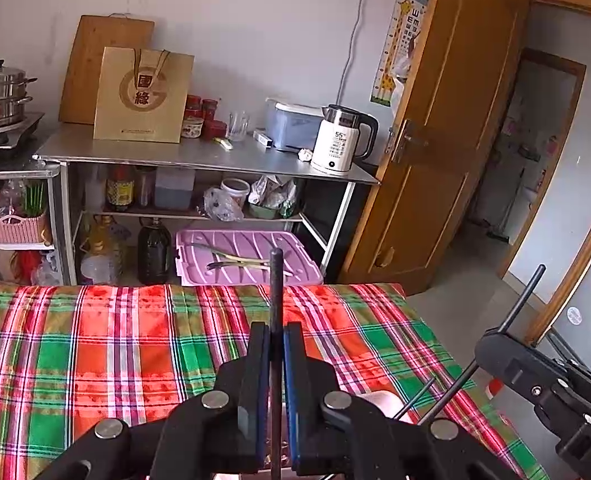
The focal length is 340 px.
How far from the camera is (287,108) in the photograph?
1.265 m

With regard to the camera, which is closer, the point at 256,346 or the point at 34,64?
the point at 256,346

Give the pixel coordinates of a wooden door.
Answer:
(443,104)

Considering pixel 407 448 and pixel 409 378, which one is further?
pixel 409 378

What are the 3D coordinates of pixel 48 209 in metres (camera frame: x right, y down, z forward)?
(-0.780, -0.098, 0.884)

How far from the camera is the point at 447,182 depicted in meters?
1.588

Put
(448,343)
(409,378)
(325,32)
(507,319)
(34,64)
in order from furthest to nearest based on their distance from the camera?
1. (448,343)
2. (325,32)
3. (34,64)
4. (409,378)
5. (507,319)

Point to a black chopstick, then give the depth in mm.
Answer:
(277, 292), 120 mm

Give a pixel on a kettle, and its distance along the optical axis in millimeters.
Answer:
[340, 140], 1164 millimeters

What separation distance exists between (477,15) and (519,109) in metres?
2.367

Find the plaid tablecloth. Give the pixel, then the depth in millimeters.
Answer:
[70,371], 328 millimeters

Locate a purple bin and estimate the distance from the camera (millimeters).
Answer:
(245, 250), 1386 millimeters

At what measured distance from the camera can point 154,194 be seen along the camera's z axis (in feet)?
4.368

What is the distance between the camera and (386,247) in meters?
1.609

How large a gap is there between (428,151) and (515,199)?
2847 mm

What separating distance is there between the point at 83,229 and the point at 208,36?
3.126 ft

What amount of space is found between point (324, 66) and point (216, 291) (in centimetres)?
128.6

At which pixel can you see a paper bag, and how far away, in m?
[142, 94], 0.981 m

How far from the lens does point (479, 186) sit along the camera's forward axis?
3.120m

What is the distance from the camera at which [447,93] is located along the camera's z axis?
1261mm

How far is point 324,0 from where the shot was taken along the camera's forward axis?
1262 millimetres

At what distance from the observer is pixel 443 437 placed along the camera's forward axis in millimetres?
64

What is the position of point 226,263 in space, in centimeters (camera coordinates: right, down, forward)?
(-25.7, 8.8, 126.8)
